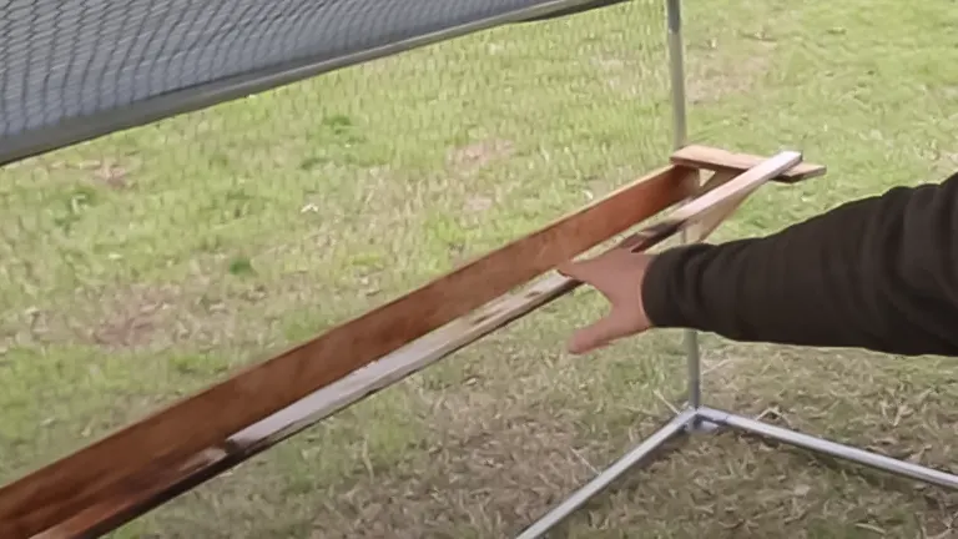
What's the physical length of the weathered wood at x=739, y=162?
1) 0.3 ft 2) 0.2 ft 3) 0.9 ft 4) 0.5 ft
3
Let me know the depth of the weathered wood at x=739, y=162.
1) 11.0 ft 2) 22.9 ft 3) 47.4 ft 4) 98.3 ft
1
